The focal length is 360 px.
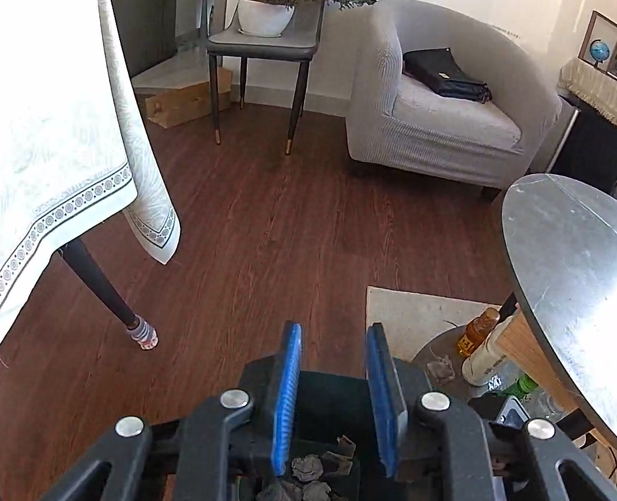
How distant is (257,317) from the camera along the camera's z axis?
2.700 feet

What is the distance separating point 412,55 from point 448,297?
985 millimetres

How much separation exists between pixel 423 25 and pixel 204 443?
62.98 inches

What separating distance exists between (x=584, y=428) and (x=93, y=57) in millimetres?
590

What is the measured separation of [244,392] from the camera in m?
0.084

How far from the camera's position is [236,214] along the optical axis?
1.074m

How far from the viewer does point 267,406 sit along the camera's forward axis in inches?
3.17

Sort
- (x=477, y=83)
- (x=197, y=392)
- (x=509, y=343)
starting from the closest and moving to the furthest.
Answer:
(x=509, y=343) → (x=197, y=392) → (x=477, y=83)

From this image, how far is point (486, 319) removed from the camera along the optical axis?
0.578 metres

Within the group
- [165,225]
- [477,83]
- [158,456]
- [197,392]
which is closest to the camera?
[158,456]

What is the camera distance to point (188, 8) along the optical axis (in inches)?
82.15

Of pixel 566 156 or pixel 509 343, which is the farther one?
pixel 566 156

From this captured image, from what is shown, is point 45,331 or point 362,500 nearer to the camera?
point 362,500

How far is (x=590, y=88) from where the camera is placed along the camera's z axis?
112.3 cm

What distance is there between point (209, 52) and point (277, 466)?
1.343m

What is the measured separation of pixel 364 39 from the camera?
38.80 inches

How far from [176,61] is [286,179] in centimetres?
171.5

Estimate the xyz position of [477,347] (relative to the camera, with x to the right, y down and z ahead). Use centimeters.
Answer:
(31.2, 18.4, 58.8)

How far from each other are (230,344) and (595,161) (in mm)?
1789

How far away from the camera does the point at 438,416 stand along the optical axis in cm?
6.9

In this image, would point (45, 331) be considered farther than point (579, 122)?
No

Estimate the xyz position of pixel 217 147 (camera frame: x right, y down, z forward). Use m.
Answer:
(-0.370, -0.408, 1.350)

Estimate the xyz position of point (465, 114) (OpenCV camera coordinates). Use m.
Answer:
(0.508, -0.445, 1.016)
